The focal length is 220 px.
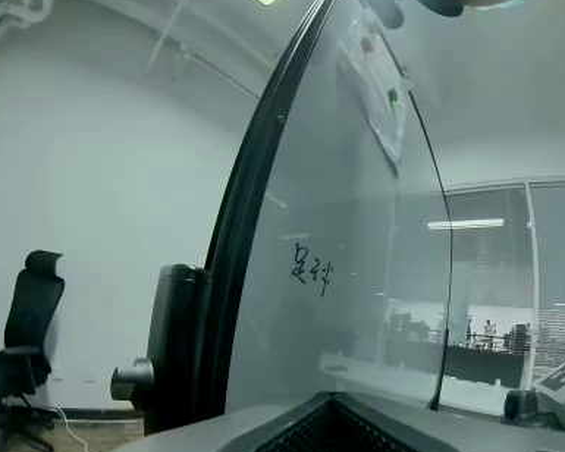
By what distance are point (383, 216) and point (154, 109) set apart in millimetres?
2137

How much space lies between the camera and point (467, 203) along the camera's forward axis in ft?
5.00

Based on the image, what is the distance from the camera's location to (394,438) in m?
0.04

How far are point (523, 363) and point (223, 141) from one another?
307.6cm

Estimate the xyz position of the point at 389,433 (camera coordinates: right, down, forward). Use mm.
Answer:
(32, 66, 45)

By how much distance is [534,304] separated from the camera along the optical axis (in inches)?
34.09

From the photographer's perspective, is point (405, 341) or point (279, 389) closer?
point (279, 389)

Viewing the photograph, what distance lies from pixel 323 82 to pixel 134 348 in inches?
71.73

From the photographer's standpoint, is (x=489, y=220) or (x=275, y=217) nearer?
(x=275, y=217)

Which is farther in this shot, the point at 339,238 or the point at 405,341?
the point at 405,341

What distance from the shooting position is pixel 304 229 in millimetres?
164

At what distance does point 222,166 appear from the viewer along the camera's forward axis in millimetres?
2076

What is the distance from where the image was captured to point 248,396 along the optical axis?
0.11 meters

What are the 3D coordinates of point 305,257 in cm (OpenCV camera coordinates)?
(1.7, 2.3, 16.1)

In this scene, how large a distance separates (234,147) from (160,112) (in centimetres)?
71.5

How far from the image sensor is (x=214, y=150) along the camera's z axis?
6.755ft

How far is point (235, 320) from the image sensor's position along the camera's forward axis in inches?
4.51

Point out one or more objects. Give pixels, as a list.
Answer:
- office chair (15, 348)
